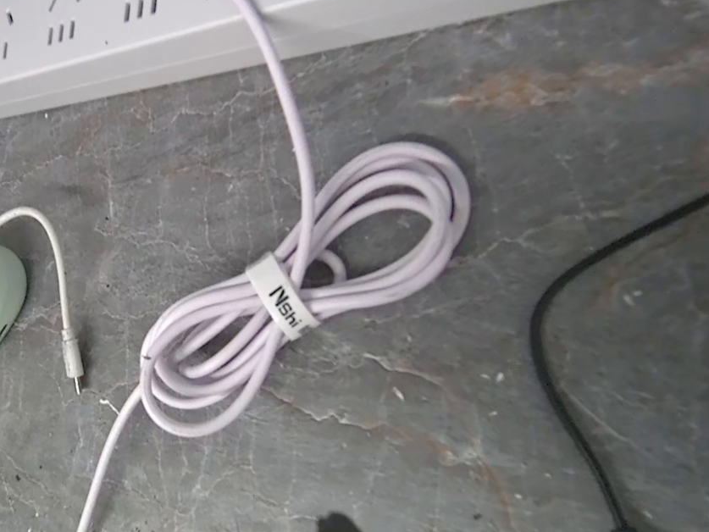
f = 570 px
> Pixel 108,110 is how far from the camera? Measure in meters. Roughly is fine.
0.26 m
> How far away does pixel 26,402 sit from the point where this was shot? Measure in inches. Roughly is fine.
10 in
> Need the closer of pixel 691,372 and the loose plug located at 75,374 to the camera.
Pixel 691,372
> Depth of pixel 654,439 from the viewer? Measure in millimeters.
183 mm
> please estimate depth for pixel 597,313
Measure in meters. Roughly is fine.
0.19 m
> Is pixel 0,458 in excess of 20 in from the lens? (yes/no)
No
